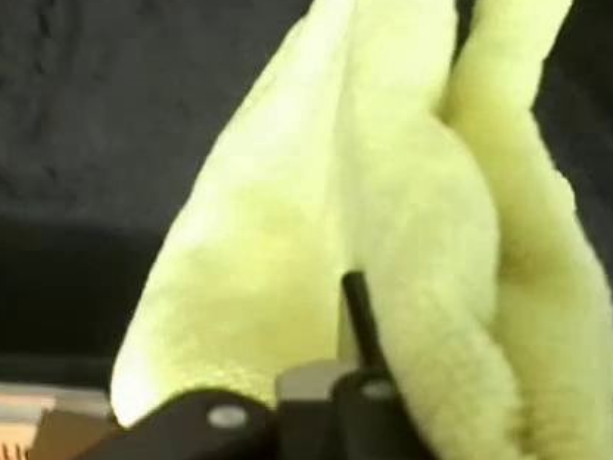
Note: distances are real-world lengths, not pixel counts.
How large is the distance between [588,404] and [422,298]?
0.070ft

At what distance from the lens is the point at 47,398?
0.963 metres

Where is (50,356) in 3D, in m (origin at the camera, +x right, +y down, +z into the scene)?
(-0.234, 0.115, 0.976)

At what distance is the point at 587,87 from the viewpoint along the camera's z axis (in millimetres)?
426

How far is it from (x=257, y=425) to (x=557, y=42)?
1.065ft

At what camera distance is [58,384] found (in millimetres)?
971

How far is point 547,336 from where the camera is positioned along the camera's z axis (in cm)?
12.9

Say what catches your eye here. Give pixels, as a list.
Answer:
- towel (419,148)

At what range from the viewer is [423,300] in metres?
0.127

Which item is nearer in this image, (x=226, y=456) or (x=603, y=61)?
(x=226, y=456)

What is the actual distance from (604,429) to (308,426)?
32 millimetres

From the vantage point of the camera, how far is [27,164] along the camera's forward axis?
0.442 metres

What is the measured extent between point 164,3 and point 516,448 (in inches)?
12.87

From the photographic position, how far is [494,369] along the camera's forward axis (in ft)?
0.389

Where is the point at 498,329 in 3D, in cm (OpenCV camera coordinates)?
(2.3, 1.2, 13.1)

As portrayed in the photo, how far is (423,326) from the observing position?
4.90 inches
